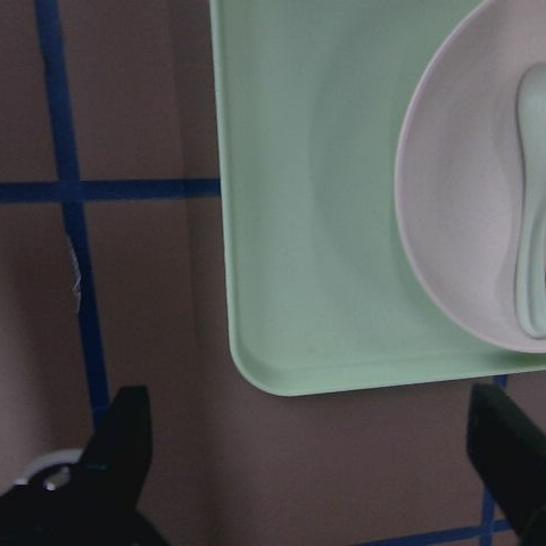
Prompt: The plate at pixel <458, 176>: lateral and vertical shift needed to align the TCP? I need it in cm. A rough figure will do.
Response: Adjust 9 centimeters to the right and 6 centimeters up.

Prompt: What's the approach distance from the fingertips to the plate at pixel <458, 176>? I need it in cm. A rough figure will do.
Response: 14 centimeters from the fingertips.

